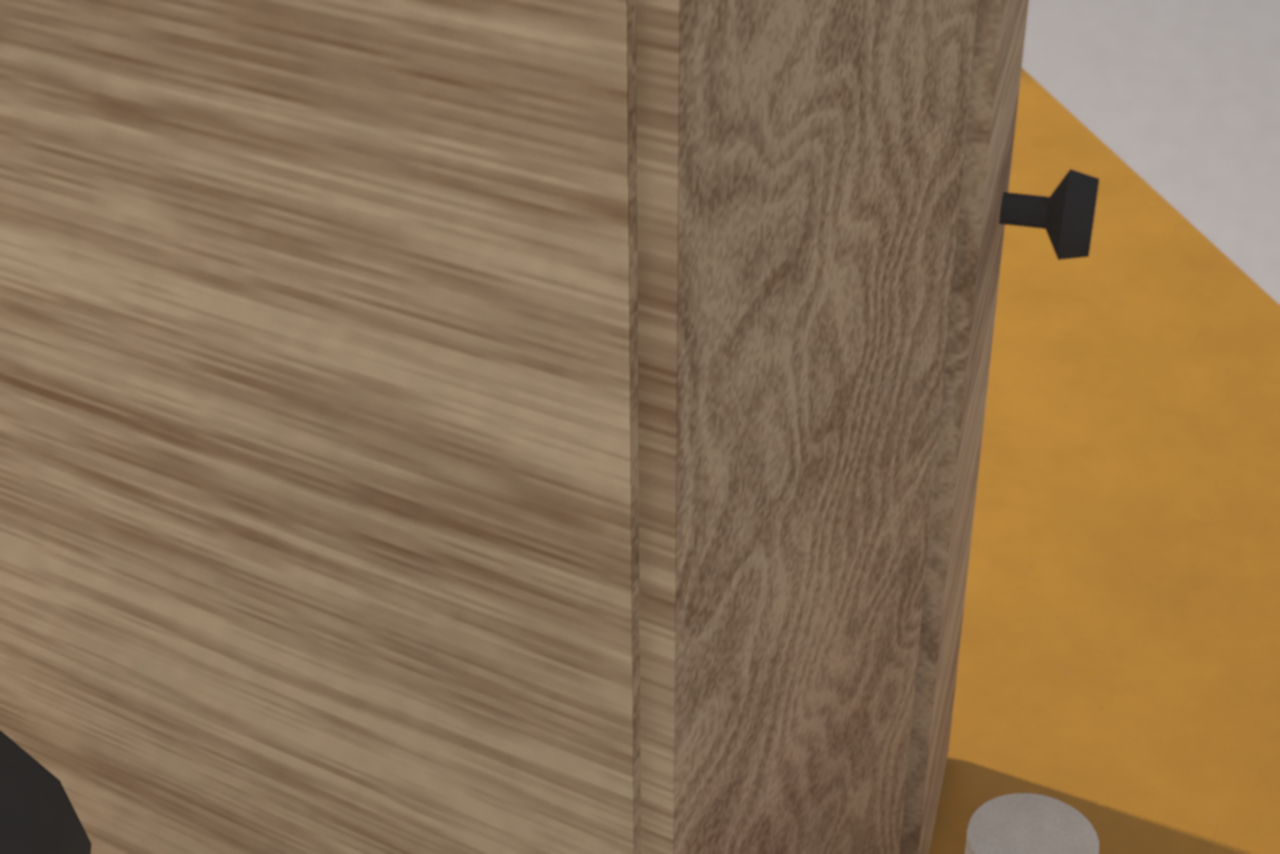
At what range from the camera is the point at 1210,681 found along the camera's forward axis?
793 millimetres

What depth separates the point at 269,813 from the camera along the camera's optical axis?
521 mm

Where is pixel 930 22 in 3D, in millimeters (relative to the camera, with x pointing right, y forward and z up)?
(68, 454, 94)

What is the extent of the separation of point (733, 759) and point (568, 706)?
2.06 inches

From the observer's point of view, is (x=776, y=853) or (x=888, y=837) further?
(x=888, y=837)

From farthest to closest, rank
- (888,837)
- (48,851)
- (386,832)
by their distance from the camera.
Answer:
(888,837) → (386,832) → (48,851)

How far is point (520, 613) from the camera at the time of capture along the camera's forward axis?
17.01 inches

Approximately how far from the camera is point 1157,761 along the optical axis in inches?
29.65

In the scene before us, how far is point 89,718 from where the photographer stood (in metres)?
0.544

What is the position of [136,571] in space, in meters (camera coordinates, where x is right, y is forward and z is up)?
(-0.129, 0.498, -0.037)

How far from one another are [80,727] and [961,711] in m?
0.368

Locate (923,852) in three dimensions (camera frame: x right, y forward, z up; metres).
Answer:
(0.097, 0.668, -0.146)

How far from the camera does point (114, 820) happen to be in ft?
1.847

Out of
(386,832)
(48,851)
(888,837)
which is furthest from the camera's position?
(888,837)

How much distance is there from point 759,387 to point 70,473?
0.185 m

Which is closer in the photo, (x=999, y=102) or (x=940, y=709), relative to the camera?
(x=999, y=102)

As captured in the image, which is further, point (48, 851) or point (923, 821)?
point (923, 821)

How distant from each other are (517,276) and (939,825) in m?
0.406

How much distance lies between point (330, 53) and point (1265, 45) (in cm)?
368.3

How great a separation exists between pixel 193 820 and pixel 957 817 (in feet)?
1.011

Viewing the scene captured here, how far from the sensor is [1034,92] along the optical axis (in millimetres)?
1310

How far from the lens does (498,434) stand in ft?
1.341

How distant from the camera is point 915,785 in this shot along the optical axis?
62.2cm
